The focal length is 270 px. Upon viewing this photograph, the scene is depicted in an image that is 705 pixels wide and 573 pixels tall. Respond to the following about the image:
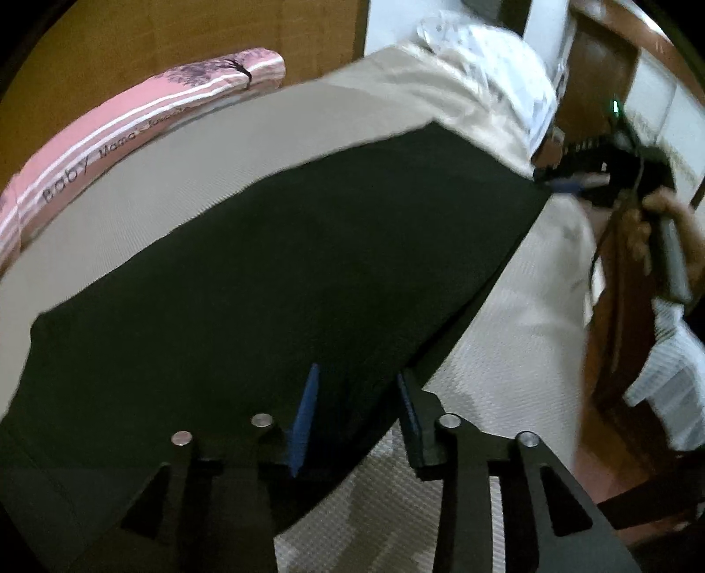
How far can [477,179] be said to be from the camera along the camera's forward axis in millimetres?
270

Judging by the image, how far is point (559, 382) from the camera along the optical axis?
5.97 inches

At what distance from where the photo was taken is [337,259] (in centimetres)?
17.6

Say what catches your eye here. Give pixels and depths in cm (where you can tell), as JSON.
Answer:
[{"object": "white dotted pillow", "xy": [493, 61]}, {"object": "black pants", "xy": [273, 282], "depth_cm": 16.0}, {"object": "beige bedcover", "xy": [520, 352], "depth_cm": 16.3}, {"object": "pink striped pillow", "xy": [110, 141]}]

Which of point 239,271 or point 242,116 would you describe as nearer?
point 239,271

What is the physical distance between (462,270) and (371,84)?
24.64 inches

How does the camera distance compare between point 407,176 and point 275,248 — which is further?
point 407,176

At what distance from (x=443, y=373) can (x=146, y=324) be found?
0.616ft

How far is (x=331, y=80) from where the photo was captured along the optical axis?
0.489m

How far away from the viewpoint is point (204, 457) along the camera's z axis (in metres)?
0.058

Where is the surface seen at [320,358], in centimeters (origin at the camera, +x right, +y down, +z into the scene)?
(-1.7, 3.1, 13.7)

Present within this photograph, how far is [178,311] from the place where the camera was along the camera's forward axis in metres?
0.142

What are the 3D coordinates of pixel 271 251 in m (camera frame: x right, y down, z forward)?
(-0.055, -0.032, 0.178)

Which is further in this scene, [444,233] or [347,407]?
[444,233]

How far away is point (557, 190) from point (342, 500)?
0.355 m

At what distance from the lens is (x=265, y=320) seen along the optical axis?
0.474ft

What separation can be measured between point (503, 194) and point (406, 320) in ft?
0.717

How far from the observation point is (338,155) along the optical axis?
10.43 inches
